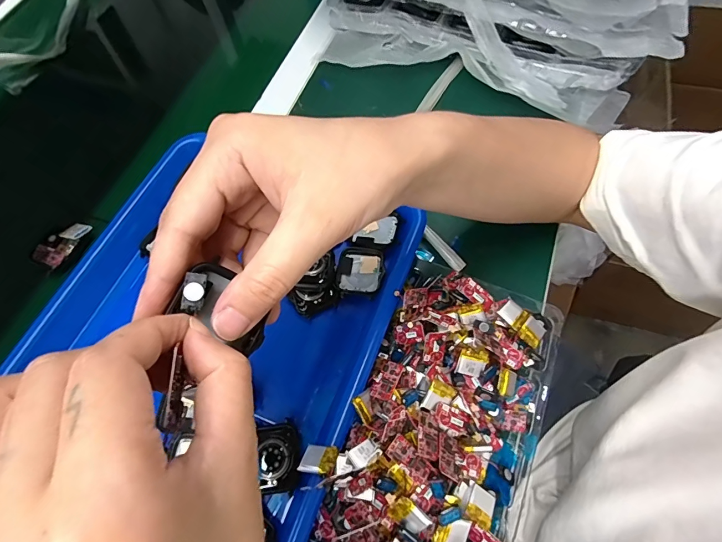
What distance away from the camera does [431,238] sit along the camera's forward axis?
1.150 feet

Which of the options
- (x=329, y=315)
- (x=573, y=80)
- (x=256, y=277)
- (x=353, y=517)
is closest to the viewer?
(x=256, y=277)

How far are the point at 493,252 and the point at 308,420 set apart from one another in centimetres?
20.6

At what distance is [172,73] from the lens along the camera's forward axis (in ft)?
5.853

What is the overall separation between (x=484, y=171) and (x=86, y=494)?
21.8 cm

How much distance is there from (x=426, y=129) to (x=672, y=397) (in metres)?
0.206

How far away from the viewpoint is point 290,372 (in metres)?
0.302

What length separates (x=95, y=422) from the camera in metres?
0.091

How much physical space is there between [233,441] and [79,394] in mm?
48

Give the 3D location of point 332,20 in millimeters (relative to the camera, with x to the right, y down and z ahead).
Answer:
(-34, -294, 467)

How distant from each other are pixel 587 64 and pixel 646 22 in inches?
2.17

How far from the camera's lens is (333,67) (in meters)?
0.444

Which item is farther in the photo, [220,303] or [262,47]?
[262,47]

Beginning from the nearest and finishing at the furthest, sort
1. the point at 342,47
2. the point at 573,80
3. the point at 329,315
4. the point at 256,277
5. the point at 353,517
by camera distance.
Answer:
the point at 256,277 → the point at 353,517 → the point at 329,315 → the point at 573,80 → the point at 342,47

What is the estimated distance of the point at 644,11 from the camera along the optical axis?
345mm

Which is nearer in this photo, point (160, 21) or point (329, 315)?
point (329, 315)

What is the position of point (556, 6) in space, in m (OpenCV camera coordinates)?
(0.180, -0.243, 0.367)

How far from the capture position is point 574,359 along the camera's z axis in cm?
52.9

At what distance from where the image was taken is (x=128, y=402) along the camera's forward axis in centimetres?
9.9

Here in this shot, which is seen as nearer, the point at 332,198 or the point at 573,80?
the point at 332,198

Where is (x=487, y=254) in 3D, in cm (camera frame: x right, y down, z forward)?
(11.0, -1.5, 35.0)

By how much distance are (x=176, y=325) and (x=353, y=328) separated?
7.31 inches

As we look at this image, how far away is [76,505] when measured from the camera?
0.260 ft
